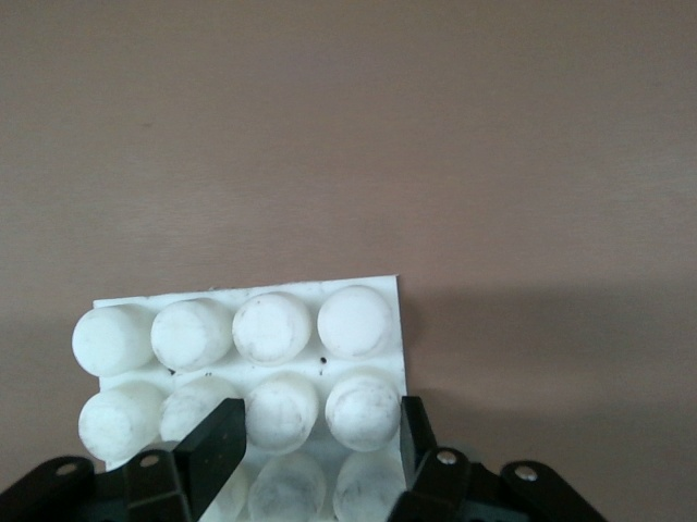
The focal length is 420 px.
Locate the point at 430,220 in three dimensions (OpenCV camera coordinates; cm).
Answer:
(3.1, -1.7, 16.7)

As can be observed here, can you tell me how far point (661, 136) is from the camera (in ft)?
0.525

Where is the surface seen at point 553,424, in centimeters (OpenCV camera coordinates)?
(7.8, 6.2, 16.0)

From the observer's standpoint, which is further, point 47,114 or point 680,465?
point 47,114

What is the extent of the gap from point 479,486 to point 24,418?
190mm

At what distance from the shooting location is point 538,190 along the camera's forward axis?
164 mm

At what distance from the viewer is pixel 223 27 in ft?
0.583

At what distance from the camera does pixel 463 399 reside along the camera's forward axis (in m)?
0.164

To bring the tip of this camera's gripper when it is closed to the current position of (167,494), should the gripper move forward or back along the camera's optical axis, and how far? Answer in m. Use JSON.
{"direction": "back", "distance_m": 0.071}

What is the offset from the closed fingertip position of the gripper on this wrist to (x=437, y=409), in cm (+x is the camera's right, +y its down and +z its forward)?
(4.5, -0.2, 0.1)

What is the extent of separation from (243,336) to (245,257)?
3.8cm

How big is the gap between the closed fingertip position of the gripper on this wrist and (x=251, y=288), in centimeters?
5.7

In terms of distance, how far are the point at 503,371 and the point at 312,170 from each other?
11.0cm

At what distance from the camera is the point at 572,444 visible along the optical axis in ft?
0.523

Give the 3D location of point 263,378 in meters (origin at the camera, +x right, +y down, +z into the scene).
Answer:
(-0.034, 0.045, 0.164)

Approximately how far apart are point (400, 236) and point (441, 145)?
4.0 cm

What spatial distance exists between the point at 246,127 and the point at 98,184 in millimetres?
70

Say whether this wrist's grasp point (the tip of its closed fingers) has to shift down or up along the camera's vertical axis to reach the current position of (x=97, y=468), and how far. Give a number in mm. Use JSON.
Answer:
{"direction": "down", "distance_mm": 28}

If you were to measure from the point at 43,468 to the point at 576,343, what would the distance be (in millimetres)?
175

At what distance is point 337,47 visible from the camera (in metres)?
0.173

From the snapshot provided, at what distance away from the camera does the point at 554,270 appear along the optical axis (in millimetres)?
162

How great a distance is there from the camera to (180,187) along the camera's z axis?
0.177 metres

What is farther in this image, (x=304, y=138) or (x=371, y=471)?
(x=304, y=138)

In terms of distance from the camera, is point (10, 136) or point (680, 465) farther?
point (10, 136)

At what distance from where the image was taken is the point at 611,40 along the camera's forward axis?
0.163 metres
